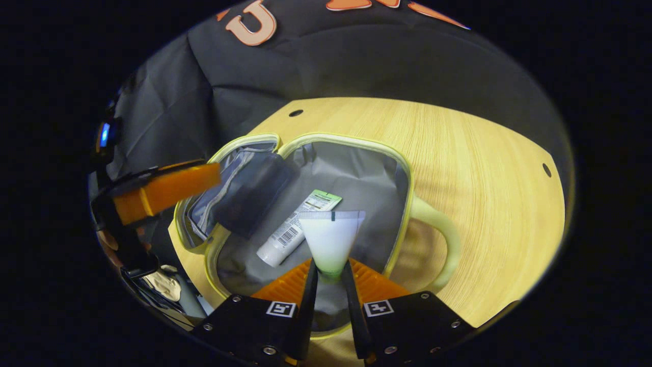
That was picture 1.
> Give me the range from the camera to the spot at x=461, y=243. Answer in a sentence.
It's 16.2 cm away.
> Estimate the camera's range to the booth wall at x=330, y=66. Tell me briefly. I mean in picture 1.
About 35.7 cm from the camera.
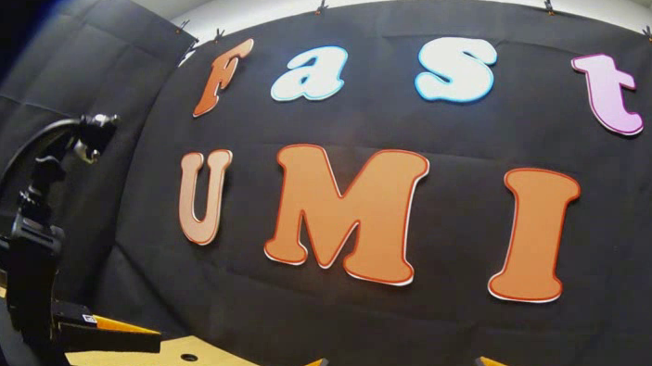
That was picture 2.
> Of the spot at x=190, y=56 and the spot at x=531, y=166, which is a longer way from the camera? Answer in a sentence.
The spot at x=190, y=56 is the more distant one.
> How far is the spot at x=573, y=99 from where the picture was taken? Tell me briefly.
Maybe 47.2 cm.
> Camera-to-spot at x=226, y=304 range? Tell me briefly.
Approximately 73.7 cm.
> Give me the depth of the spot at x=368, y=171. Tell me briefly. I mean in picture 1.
About 25.0 cm.
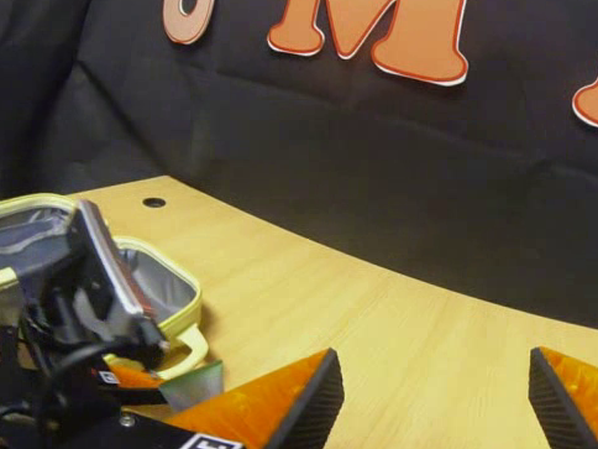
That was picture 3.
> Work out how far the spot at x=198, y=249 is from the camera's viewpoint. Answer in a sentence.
Its depth is about 68.1 cm.
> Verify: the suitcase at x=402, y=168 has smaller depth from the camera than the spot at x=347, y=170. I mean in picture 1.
Yes
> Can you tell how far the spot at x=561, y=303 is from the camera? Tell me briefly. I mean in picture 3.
Depth: 52.1 cm.
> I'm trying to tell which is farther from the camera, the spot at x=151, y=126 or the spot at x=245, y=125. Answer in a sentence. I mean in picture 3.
The spot at x=151, y=126, it's more distant.
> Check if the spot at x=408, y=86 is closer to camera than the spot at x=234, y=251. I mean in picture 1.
No
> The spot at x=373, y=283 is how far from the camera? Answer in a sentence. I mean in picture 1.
The spot at x=373, y=283 sits about 9.4 cm away.
